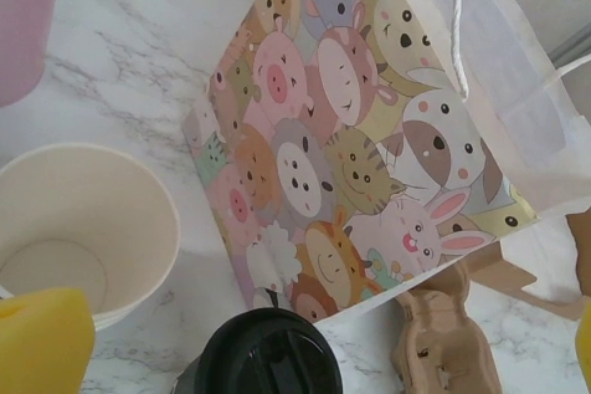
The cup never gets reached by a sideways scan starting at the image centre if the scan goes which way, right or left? right
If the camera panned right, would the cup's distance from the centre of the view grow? yes
